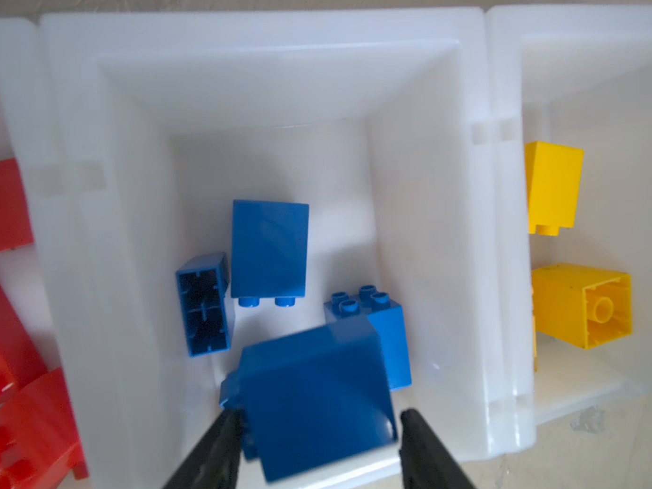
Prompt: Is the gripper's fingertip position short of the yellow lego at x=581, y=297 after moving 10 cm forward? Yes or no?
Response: No.

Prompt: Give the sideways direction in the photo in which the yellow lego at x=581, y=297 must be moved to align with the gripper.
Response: left

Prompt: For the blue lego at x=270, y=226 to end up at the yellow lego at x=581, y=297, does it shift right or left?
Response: right

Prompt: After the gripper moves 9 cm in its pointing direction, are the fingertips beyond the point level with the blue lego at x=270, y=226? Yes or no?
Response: Yes.

